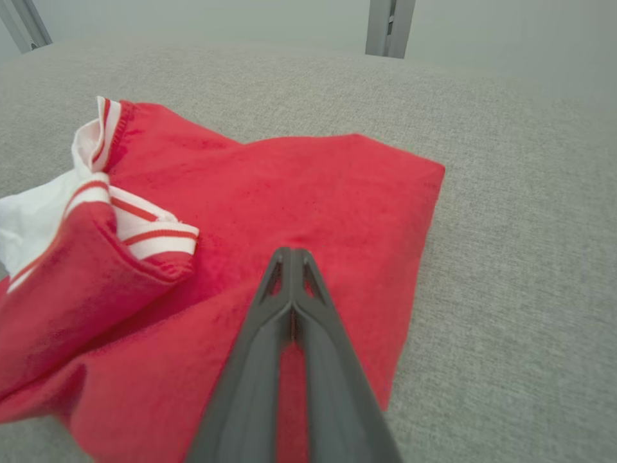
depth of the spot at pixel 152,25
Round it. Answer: 72 centimeters
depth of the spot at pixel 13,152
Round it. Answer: 23 centimeters
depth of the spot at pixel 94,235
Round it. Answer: 9 centimeters
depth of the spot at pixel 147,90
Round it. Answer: 29 centimeters
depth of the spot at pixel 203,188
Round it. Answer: 15 centimeters
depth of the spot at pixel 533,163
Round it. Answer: 20 centimeters
